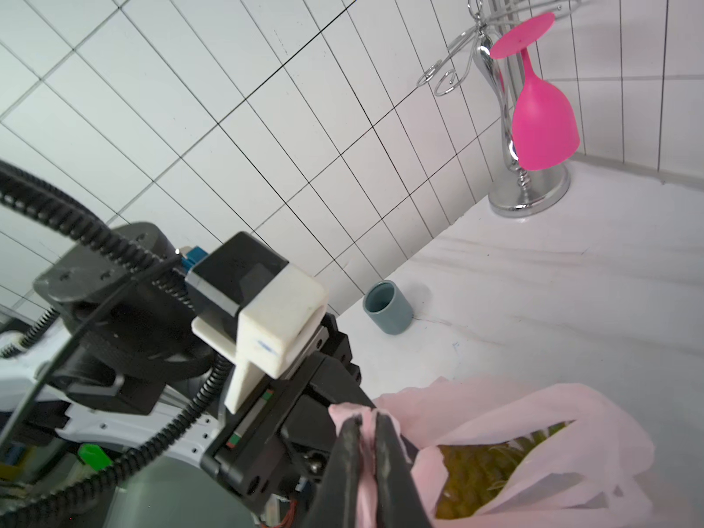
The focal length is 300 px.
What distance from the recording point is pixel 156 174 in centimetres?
51.1

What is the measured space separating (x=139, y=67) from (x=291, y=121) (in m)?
0.223

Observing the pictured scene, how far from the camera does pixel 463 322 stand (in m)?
0.501

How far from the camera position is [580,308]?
1.330 ft

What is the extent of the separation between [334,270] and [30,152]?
0.517 m

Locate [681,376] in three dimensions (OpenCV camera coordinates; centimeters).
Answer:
(35.8, 11.4, 30.3)

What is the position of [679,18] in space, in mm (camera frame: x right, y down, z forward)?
(412, -287, 351)

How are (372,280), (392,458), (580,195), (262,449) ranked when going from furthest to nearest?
(372,280)
(580,195)
(262,449)
(392,458)

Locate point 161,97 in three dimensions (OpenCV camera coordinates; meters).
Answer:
(-0.291, -0.238, 0.469)

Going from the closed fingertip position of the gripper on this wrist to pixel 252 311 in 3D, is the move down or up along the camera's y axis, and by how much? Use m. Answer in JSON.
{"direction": "up", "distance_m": 0.035}

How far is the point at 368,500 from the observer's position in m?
0.075

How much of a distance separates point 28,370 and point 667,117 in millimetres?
810

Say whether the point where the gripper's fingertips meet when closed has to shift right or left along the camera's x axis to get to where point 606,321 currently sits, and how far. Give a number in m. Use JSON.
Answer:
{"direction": "right", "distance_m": 0.333}

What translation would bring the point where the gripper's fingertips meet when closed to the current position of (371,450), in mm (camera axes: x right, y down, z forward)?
(0, 0, -9)

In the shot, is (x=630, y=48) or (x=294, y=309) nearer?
(x=294, y=309)

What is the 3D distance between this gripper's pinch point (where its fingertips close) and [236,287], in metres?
0.064

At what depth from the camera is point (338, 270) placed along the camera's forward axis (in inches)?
27.53

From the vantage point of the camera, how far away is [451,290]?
1.833ft

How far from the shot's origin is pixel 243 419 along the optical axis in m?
0.155

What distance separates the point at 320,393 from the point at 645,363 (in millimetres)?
398

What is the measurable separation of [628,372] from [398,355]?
1.041 feet

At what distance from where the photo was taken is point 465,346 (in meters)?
0.471

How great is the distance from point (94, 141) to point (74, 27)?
13.5 centimetres

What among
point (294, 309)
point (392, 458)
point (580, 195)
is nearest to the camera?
point (392, 458)

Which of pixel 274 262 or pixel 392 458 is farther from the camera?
pixel 274 262

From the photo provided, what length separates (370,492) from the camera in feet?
0.249
